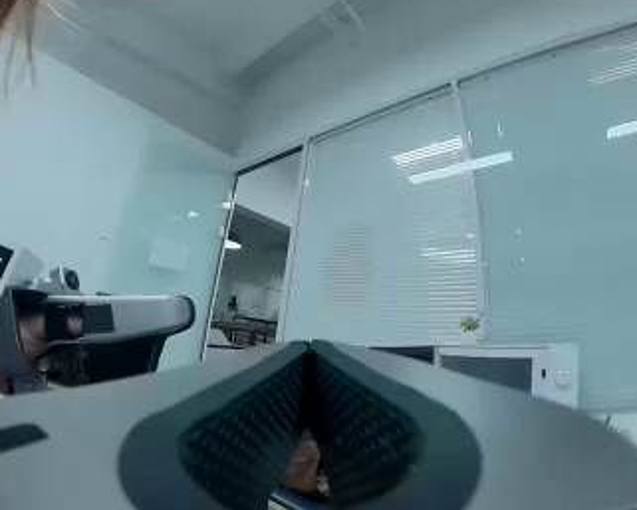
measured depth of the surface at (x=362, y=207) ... 163 cm
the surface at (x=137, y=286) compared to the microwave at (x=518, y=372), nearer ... the microwave at (x=518, y=372)
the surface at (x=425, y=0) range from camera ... 159 cm
